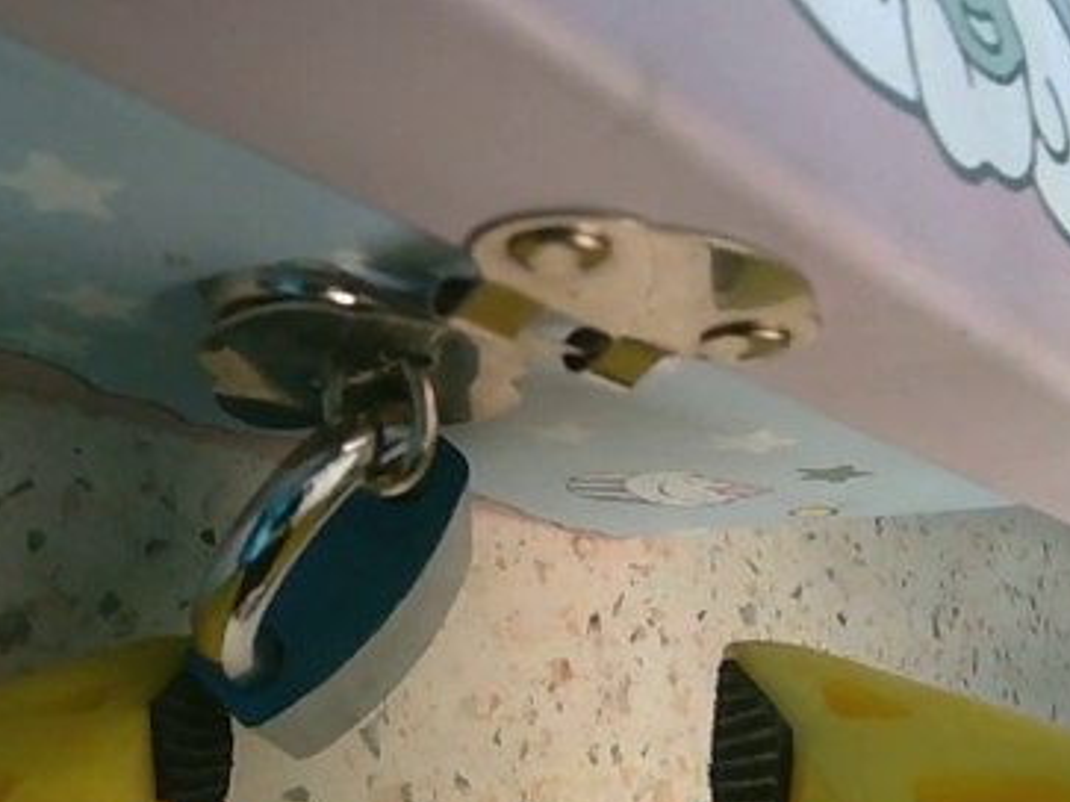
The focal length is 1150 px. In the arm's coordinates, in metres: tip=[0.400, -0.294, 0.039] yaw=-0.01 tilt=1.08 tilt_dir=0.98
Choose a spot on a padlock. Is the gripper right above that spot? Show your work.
Padlock: at (340, 591)
Spot straight below the gripper: (265, 698)
Gap right in the image: about -0.019 m, after correcting for the viewing angle (in raw pixels, the point is right of the landing spot)
Gap up in the image: about 0.008 m
Image right, in the arm's axes = (cos(yaw), sin(yaw)) = (cos(-0.01), sin(-0.01)) = (1.000, -0.010)
Image up, in the arm's axes = (-sin(yaw), cos(yaw)) = (0.010, 1.000)
Move = gap right * image right + gap up * image up = -0.019 * (1.000, -0.010) + 0.008 * (0.010, 1.000) = (-0.019, 0.008) m
Target = tip + move = (0.400, -0.294) + (-0.019, 0.008) = (0.381, -0.286) m
Distance to move = sqrt((-0.019)^2 + 0.008^2) = 0.021 m
Lined up (within 0.02 m)? 0.021 >= 0.02, so no
